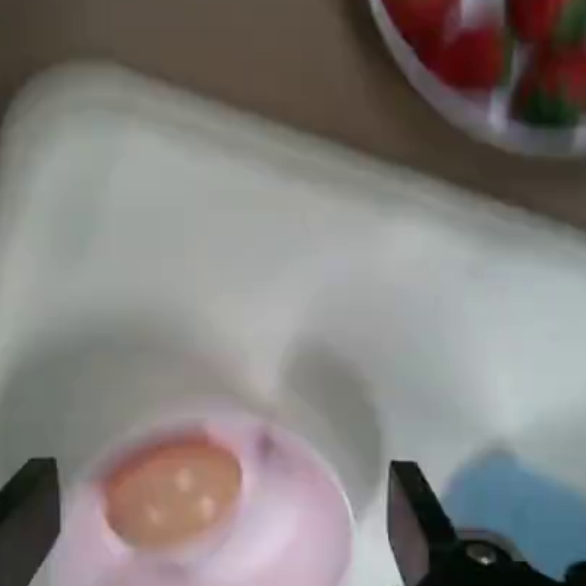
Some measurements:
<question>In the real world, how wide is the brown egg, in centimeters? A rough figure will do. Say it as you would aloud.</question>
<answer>Six centimetres.</answer>
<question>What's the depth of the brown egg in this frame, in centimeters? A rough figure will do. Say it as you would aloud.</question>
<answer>Twenty-three centimetres.</answer>
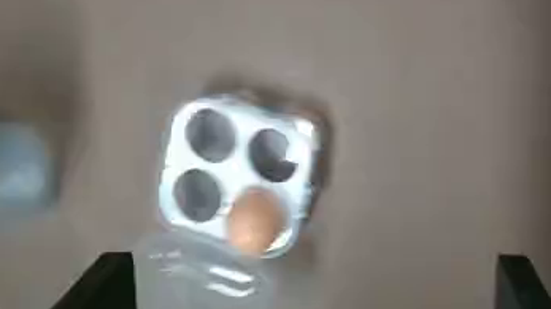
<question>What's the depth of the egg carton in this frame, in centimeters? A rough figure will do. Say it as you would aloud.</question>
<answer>Forty-five centimetres.</answer>
